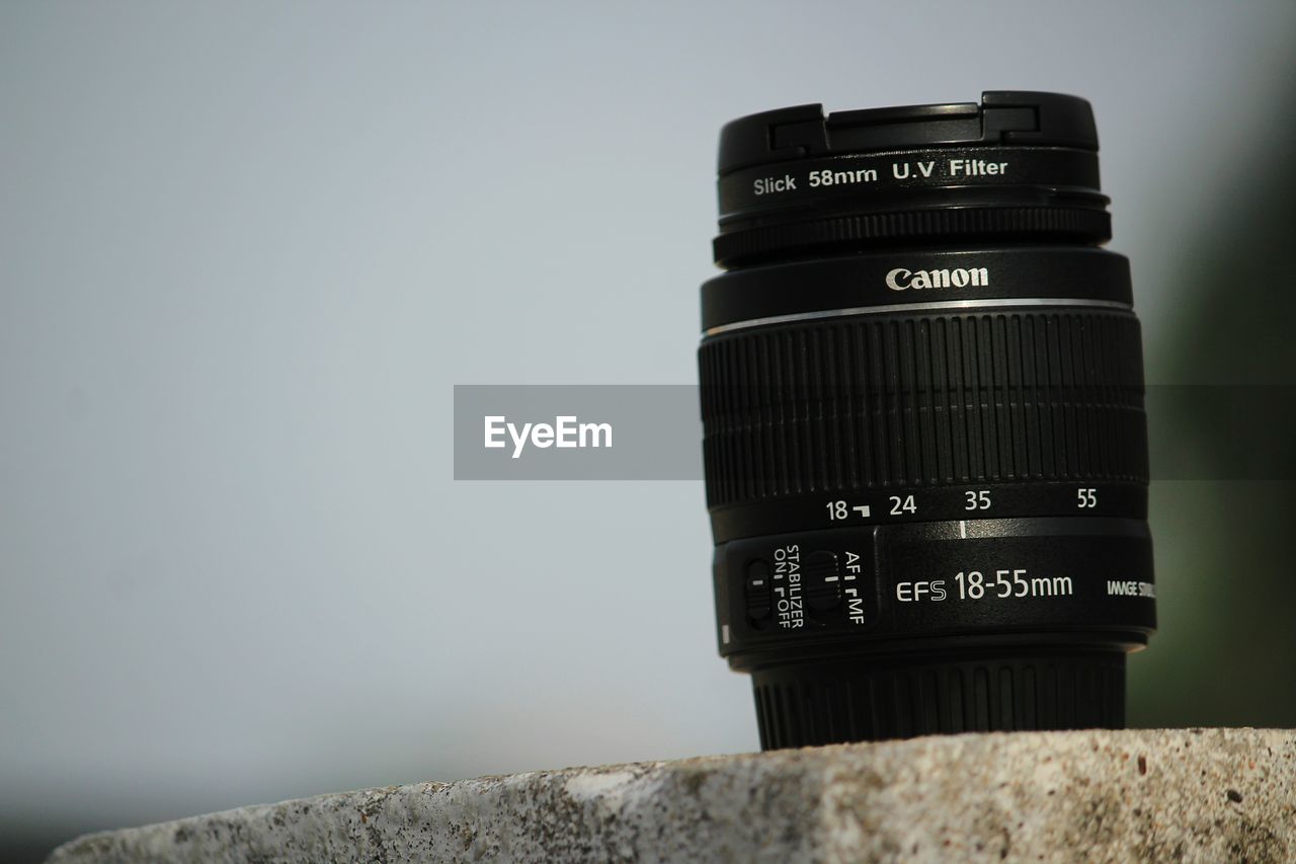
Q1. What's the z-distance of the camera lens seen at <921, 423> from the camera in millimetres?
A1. 381mm.

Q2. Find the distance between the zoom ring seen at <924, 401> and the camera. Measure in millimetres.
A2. 381mm.

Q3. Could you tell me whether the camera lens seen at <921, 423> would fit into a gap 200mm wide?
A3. Yes.

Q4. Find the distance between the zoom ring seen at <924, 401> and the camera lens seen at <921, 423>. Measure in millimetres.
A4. 3mm.

